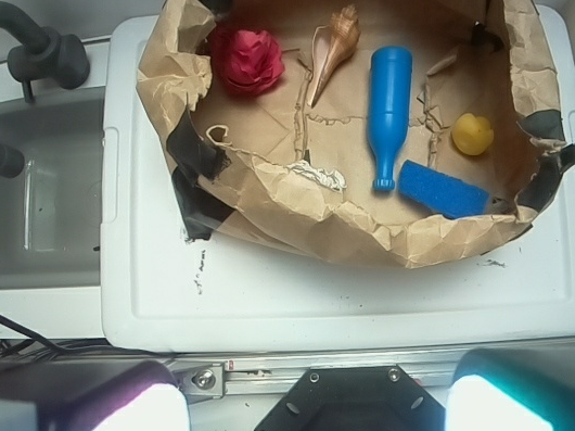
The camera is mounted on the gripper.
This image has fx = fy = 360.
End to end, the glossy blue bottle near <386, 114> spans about 11.7 cm.
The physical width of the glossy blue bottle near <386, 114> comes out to 3.3 cm.
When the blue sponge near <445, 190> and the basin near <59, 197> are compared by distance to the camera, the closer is the blue sponge.
